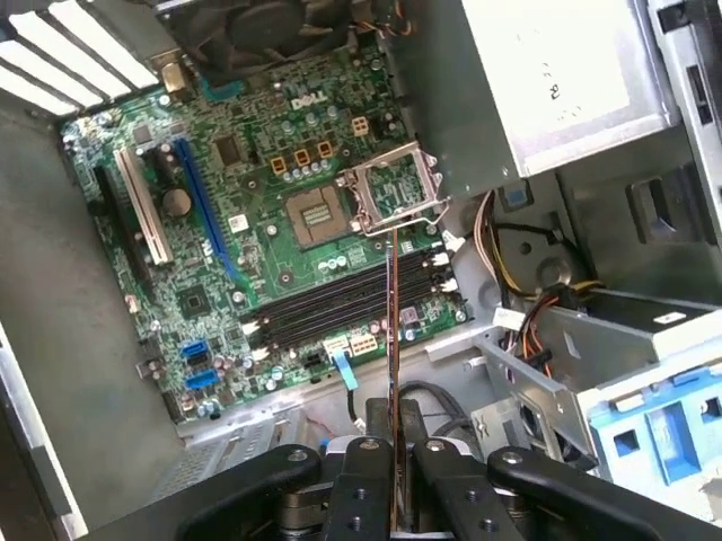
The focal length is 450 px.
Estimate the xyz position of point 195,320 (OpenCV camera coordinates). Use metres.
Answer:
(-0.128, 0.034, 0.342)

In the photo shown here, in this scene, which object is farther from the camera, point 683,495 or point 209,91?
point 209,91

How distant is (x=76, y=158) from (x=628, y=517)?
0.384 meters

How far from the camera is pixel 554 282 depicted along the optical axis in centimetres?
36.8

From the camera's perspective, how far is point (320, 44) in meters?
0.277

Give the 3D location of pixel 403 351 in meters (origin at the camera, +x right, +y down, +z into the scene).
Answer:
(0.034, 0.061, 0.363)

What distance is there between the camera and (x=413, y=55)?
294 mm

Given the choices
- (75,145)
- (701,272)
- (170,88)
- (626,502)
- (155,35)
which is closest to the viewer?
(626,502)

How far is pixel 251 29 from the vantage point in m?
0.235

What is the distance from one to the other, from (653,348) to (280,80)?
29.8 centimetres

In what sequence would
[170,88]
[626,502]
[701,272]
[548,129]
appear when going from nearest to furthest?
[626,502] → [548,129] → [701,272] → [170,88]

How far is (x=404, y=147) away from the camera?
32.0 cm

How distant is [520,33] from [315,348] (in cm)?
24.7

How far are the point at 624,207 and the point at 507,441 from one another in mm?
179

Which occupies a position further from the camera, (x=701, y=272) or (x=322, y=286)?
(x=322, y=286)

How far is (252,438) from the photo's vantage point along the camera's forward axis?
0.319 m

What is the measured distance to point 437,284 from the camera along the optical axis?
1.106 ft

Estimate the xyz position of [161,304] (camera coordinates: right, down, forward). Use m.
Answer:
(-0.153, 0.022, 0.339)

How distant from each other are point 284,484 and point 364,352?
0.794 feet

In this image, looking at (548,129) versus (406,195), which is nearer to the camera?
(548,129)

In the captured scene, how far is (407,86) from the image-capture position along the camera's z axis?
0.331m

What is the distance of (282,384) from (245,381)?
29mm

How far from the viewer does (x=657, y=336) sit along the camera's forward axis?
0.698 feet
